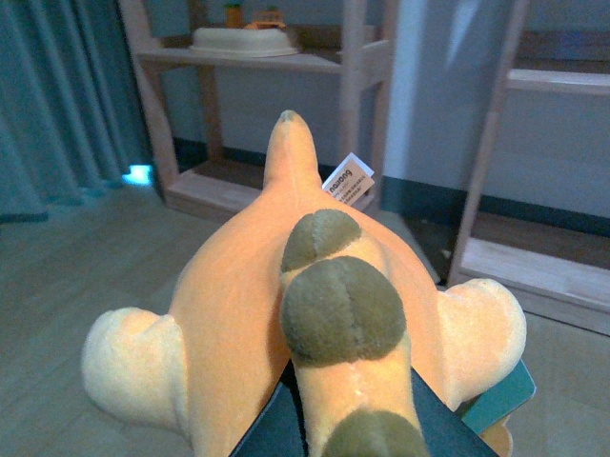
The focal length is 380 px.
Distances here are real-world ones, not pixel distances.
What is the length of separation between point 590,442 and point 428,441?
804mm

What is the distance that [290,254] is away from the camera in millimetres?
77

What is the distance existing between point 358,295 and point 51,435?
818 mm

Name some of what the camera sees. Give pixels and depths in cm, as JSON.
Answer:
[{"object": "plush", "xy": [249, 313], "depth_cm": 11.9}]

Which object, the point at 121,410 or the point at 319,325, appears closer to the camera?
the point at 319,325

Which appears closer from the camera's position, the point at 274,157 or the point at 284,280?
the point at 284,280

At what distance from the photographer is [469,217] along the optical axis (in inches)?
35.31

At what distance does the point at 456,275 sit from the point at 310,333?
0.948 metres

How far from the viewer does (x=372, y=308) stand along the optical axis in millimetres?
65

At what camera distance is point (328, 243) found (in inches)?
2.95

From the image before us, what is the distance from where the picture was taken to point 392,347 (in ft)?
0.216

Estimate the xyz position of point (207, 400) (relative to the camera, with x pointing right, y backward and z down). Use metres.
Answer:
(-0.031, -0.119, 0.053)

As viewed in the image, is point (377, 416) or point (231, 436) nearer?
point (377, 416)

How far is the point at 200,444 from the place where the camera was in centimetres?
11.7

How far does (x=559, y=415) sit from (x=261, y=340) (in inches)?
31.42

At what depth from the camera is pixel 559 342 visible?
0.793 m

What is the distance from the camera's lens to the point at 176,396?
132 millimetres

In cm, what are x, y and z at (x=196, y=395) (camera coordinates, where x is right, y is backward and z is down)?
(-3.5, -12.3, 5.3)
